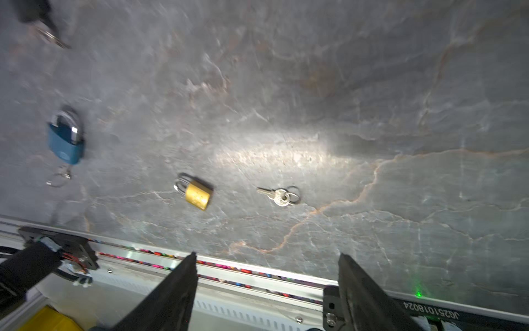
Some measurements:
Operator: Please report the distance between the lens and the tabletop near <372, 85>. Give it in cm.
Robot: 12 cm.
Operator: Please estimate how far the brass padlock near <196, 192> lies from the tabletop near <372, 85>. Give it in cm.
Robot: 17 cm.
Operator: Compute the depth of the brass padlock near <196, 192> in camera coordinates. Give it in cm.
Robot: 19 cm.
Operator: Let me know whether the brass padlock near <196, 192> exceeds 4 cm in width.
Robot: No.
